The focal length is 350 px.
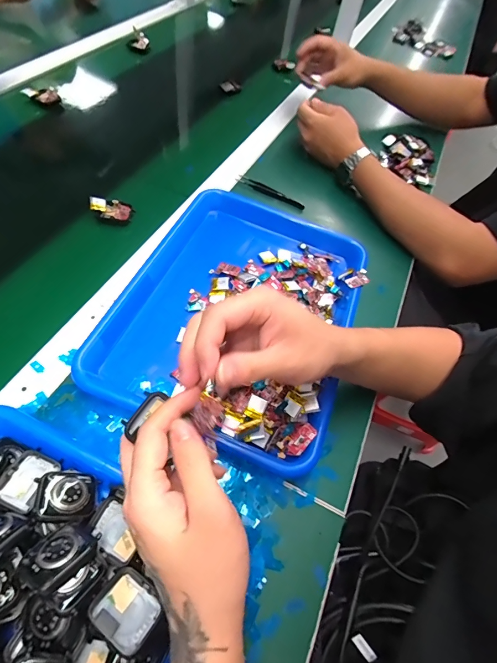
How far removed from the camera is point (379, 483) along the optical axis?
0.476 meters

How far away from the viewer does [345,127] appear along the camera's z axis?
1.821 ft

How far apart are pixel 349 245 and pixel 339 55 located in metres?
0.406

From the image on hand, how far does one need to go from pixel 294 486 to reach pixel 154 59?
1198 millimetres

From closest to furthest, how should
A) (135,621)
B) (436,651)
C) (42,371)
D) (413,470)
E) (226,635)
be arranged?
(226,635) < (135,621) < (436,651) < (42,371) < (413,470)

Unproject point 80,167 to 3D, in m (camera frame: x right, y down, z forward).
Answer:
(-0.536, -0.524, 1.128)

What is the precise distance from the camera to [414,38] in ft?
3.233

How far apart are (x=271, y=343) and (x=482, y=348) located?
0.219m

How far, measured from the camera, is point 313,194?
1.944 feet

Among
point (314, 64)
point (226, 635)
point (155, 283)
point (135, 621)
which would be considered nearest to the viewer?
point (226, 635)

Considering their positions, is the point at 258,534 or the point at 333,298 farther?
the point at 333,298

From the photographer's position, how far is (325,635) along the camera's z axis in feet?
1.125

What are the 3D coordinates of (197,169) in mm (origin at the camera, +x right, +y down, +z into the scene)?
(-177, -566, 1236)

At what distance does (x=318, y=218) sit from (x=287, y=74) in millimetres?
470

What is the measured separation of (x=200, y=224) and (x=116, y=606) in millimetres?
416

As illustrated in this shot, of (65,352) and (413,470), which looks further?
(413,470)

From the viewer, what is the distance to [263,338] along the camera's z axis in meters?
0.254

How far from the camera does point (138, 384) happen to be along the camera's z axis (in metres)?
0.357

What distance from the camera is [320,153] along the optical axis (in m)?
0.583

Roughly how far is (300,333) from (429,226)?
0.354 meters

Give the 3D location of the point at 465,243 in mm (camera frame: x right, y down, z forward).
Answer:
(288, -117, 470)

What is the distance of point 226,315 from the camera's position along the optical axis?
23.3 cm

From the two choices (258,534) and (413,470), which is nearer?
(258,534)
